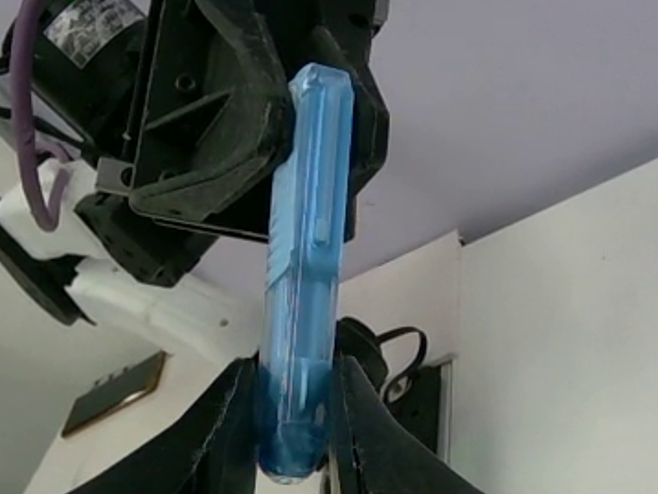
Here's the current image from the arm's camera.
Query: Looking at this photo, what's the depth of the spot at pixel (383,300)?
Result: Approx. 72.3 centimeters.
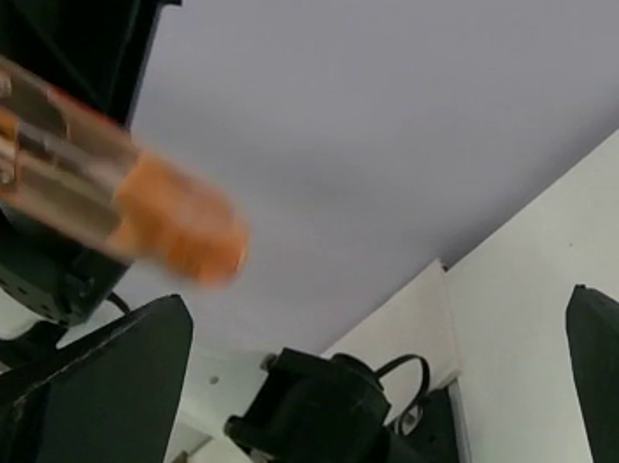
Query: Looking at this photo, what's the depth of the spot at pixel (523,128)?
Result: Approx. 64.3 centimeters.
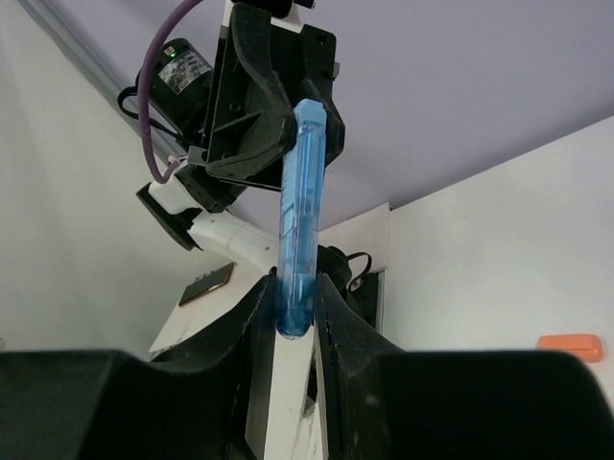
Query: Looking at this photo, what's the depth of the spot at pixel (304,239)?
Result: Approx. 14.0 centimeters.
